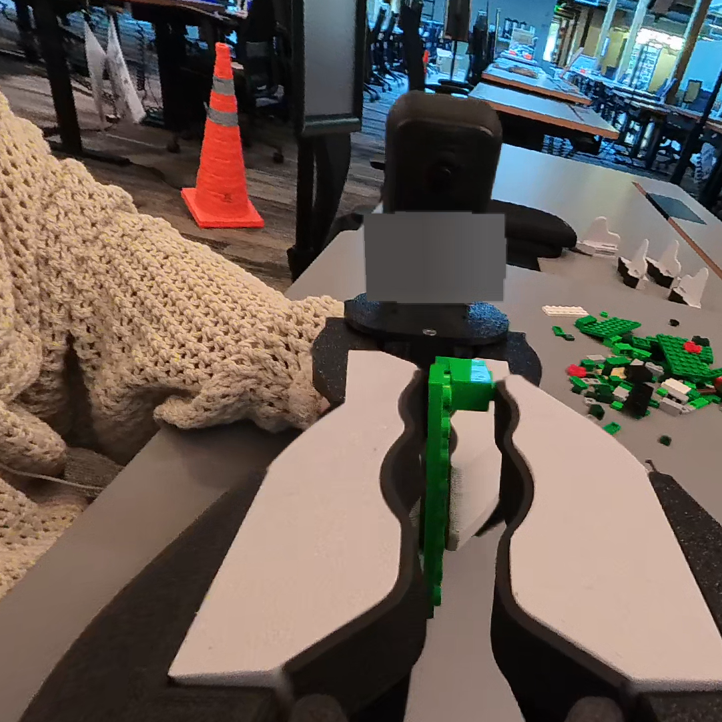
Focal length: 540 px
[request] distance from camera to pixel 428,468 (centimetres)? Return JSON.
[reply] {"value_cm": 12.7}
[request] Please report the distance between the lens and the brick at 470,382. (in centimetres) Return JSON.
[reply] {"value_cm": 12.3}
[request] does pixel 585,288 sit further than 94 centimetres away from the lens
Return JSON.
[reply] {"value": false}
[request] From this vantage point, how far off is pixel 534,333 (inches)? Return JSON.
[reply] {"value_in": 19.2}
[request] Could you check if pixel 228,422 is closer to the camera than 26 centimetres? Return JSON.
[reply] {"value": false}
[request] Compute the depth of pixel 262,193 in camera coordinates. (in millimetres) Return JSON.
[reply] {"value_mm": 3220}
